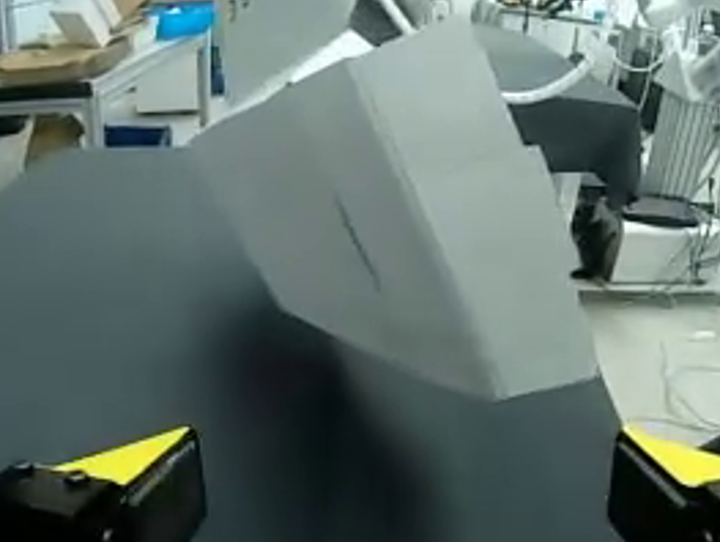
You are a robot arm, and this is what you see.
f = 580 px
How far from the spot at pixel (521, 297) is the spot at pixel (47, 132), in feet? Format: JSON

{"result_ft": 7.1}

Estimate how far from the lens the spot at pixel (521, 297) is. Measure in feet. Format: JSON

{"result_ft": 0.6}

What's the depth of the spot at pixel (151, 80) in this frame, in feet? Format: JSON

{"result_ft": 11.1}

